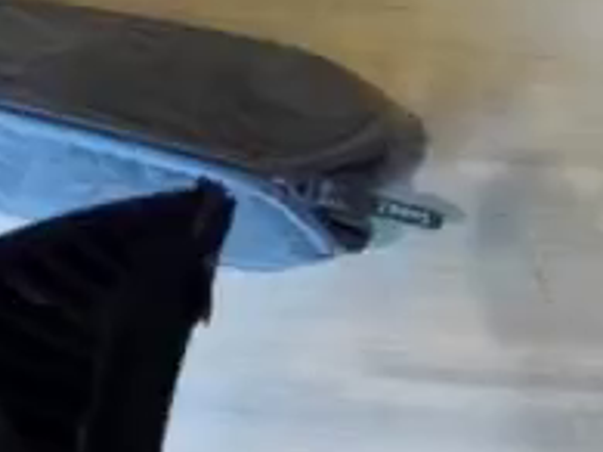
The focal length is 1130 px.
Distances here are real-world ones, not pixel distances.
Straight-line distance, the spot at pixel [555, 292] to the spot at pixel [320, 273]: 4 inches.
In the real scene, the spot at pixel [239, 116] and the spot at pixel [100, 187] are separated by 2 inches, point to point.
The spot at pixel [320, 273] has a depth from the camera of 19 inches.
The distance between the camera and the spot at pixel [542, 314] comes out to 18 inches.
From where the picture was taken, the spot at pixel [100, 187] is about 16 inches away.
Measured point to point, the spot at pixel [60, 109] and the spot at pixel [542, 314] are 8 inches apart.
Along the camera's viewing axis, the spot at pixel [555, 292] is 17 inches out.
The depth of the spot at pixel [239, 116] is 16 inches.
